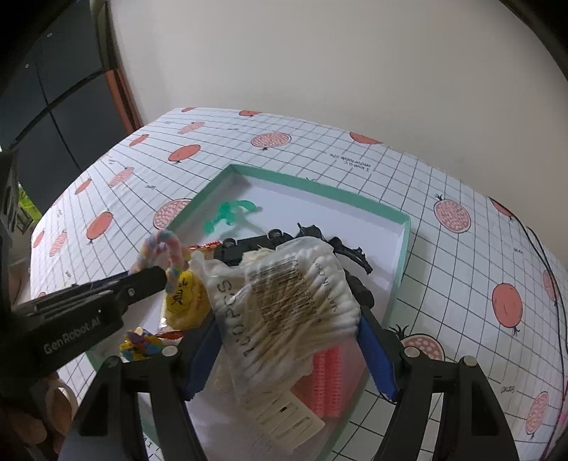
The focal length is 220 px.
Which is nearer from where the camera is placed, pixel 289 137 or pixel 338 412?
pixel 338 412

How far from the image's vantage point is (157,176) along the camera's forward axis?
1.100 feet

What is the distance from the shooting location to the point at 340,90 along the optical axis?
348mm

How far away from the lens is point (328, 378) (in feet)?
0.417

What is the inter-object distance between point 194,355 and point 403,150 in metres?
0.456

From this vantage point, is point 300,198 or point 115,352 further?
point 300,198

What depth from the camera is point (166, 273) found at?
139 mm

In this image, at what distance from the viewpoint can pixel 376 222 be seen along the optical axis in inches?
8.82

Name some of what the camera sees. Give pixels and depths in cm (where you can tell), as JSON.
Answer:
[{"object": "dark cable", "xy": [550, 273]}, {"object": "yellow snack packet", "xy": [185, 301], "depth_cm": 16.2}, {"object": "cream comb", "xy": [287, 418], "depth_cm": 9.4}, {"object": "pastel twisted pipe cleaner", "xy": [170, 248], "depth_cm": 13.5}, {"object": "black toy car", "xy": [248, 248]}]

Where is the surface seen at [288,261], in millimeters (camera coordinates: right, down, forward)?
(2, 8, 110)

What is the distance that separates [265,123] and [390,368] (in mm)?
466

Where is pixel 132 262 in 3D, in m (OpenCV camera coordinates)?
(-0.189, 0.022, 0.225)

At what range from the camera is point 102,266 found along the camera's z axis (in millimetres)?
226

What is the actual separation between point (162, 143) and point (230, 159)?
0.243 metres

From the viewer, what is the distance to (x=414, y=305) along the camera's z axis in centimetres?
17.4

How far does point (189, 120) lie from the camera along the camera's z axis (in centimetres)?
49.5

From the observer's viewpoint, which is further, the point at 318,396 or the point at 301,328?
the point at 318,396

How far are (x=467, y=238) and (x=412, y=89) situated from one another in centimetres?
27.4
